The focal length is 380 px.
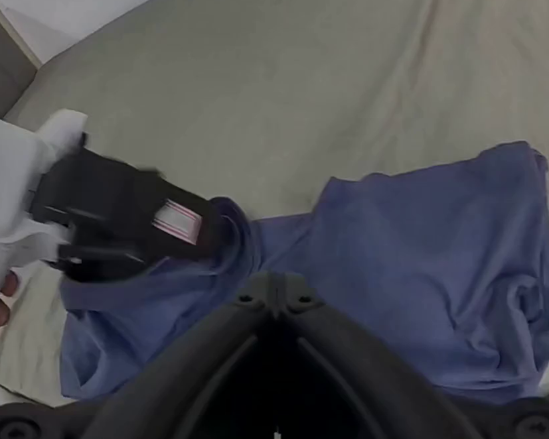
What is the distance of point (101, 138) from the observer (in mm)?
582

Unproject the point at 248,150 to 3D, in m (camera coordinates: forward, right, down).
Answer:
(0.404, -0.028, -0.074)

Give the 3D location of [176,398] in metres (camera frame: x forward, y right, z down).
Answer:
(0.066, -0.018, 0.034)

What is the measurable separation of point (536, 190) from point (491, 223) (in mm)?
32

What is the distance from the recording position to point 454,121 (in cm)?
30.8

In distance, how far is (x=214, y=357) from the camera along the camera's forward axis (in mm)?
78

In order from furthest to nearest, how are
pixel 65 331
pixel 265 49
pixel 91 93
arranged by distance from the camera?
pixel 91 93, pixel 265 49, pixel 65 331

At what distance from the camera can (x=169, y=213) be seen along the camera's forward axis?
0.641 ft

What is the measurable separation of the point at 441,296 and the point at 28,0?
160.9 cm

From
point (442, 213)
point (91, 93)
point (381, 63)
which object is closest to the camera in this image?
point (442, 213)

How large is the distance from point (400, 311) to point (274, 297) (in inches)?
5.15

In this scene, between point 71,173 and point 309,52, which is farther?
point 309,52

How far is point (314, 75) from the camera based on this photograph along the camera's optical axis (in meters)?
0.431

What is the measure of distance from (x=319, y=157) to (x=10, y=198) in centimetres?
26.6

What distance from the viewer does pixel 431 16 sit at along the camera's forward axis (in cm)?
39.9

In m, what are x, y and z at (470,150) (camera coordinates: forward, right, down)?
(0.287, 0.164, -0.051)

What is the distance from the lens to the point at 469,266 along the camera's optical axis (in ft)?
0.630

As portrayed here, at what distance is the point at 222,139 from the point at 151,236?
0.269 metres

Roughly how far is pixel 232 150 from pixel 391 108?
179 millimetres

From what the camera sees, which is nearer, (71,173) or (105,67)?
(71,173)

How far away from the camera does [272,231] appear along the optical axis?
32.1 cm

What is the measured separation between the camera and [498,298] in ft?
0.602

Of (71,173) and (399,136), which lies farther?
(399,136)
